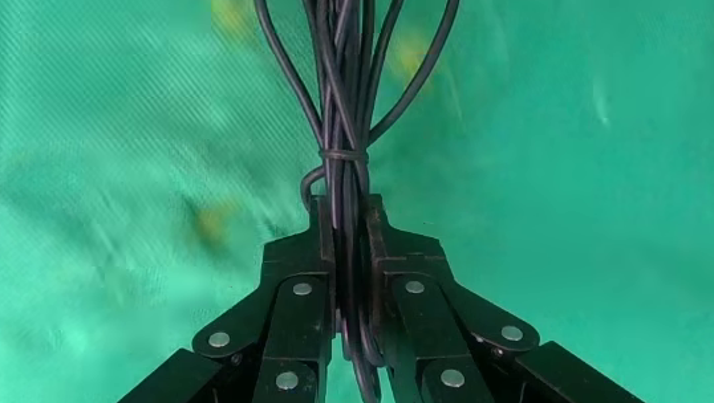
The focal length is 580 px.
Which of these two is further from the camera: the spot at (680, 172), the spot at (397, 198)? the spot at (680, 172)
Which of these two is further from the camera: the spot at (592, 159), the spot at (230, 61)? the spot at (592, 159)
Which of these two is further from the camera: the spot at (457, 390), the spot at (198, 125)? the spot at (198, 125)
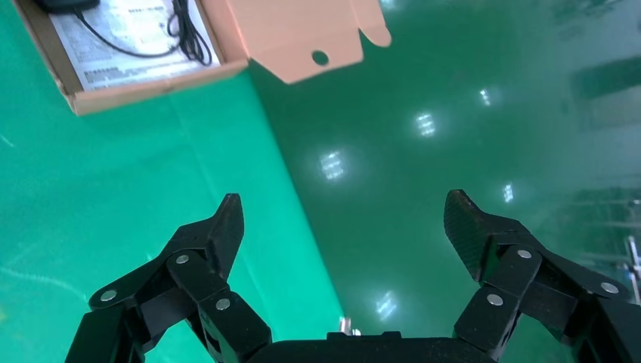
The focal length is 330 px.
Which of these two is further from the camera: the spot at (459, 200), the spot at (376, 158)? the spot at (376, 158)
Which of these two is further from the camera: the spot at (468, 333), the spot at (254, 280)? the spot at (254, 280)
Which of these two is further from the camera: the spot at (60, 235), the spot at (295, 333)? the spot at (295, 333)
